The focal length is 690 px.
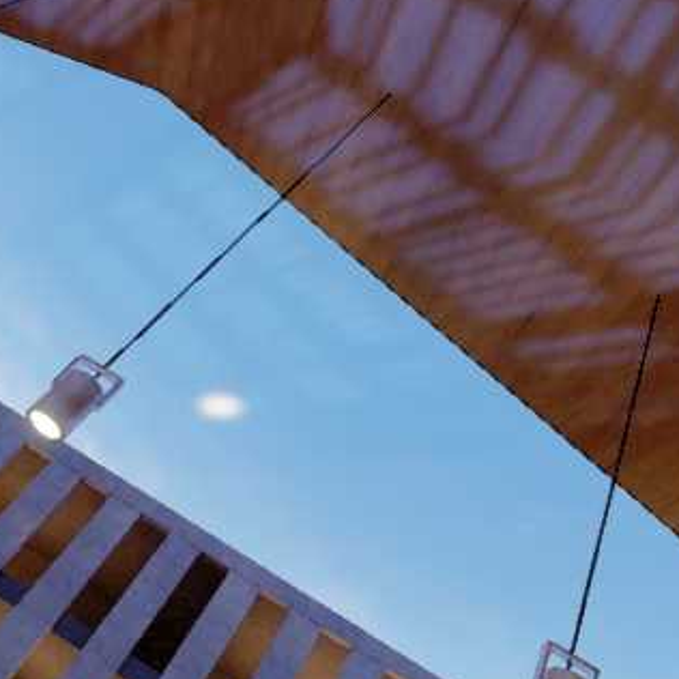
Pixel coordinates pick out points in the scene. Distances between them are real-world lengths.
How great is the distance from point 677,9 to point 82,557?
56.4 feet

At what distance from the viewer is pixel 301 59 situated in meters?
5.21

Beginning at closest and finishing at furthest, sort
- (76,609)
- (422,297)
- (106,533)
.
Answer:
1. (422,297)
2. (106,533)
3. (76,609)

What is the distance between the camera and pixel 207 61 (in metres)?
5.78

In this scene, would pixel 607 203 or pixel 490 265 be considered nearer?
pixel 607 203

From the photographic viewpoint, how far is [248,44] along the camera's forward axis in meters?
5.47

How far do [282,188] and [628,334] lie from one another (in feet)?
9.24

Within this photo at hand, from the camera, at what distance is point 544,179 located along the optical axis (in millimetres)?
4435

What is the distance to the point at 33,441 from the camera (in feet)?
61.5

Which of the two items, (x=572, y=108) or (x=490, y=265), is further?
(x=490, y=265)

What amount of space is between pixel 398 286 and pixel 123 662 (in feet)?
47.9

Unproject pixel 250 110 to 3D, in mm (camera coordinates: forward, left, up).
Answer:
(5686, 733, 1705)

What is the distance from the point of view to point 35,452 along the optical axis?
1893cm

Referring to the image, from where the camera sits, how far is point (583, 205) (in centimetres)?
435

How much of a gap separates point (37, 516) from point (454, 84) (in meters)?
16.7

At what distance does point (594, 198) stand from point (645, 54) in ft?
2.35

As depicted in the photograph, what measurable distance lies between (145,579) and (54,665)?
3899mm

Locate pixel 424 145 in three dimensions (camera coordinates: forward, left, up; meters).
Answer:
(4.85, -0.51, 1.20)

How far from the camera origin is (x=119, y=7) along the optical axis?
5850mm

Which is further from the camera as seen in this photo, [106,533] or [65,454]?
[65,454]

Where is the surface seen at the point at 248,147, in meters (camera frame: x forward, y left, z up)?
(5.84, 0.77, 1.48)

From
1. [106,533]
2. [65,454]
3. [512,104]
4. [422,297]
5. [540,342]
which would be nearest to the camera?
[512,104]

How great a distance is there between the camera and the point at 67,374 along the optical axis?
7.89 ft
